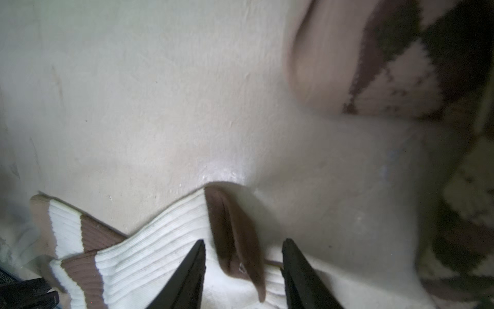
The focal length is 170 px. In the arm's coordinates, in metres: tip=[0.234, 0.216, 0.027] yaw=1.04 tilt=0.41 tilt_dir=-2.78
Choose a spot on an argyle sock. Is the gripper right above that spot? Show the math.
Argyle sock: at (395, 58)
Spot straight below the gripper: (249, 241)
Error right in the picture ≈ 0.054 m
Error up in the picture ≈ 0.087 m
Picture right, in the arm's axes = (cos(yaw), sin(yaw)) = (cos(1.04), sin(1.04)) = (0.506, 0.862)
Picture up, in the arm's axes = (-sin(yaw), cos(yaw)) = (-0.862, 0.506)
Move = error right * picture right + error up * picture up = 0.054 * (0.506, 0.862) + 0.087 * (-0.862, 0.506) = (-0.048, 0.091) m
New position = tip + move = (0.234, 0.216) + (-0.048, 0.091) = (0.186, 0.307) m
Distance to move = sqrt((-0.048)^2 + 0.091^2) = 0.103 m
Lined up (within 0.02 m)? 0.103 >= 0.02, so no
